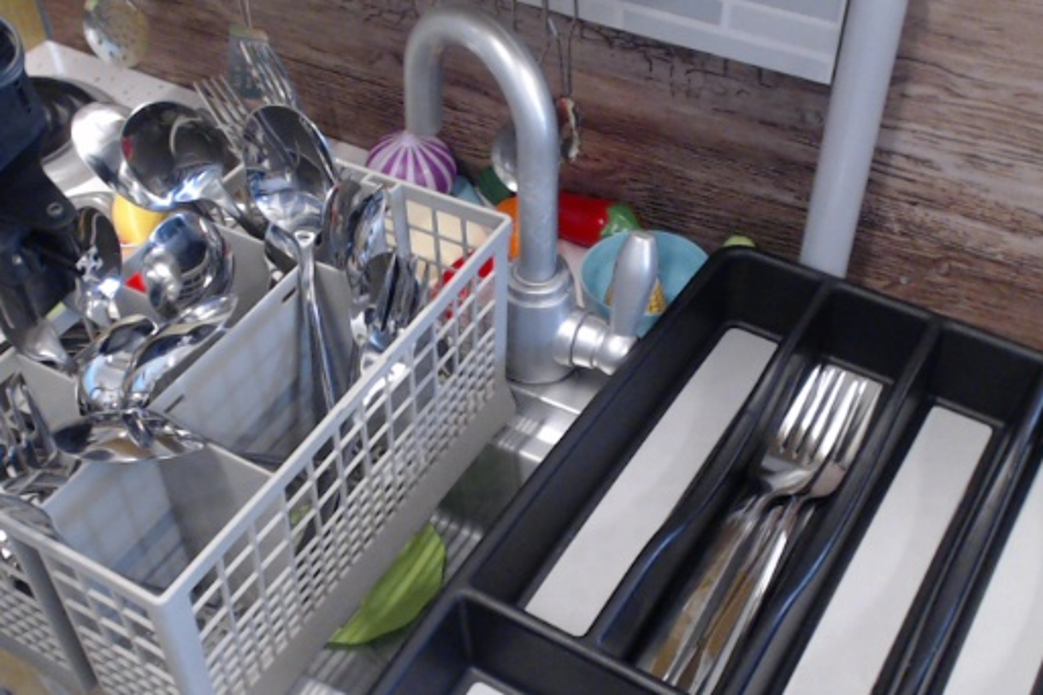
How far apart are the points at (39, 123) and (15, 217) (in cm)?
4.3
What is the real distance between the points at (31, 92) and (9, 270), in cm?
6.2
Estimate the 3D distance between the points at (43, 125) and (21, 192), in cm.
3.2
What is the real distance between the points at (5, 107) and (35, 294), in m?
0.07
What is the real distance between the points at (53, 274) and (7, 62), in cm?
8.5
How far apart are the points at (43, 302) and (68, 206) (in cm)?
6.5
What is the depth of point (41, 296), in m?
0.47
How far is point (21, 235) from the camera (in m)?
0.43
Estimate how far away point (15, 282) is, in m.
0.44
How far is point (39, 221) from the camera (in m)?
0.42
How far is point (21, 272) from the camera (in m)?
0.44
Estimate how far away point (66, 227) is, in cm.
41.8
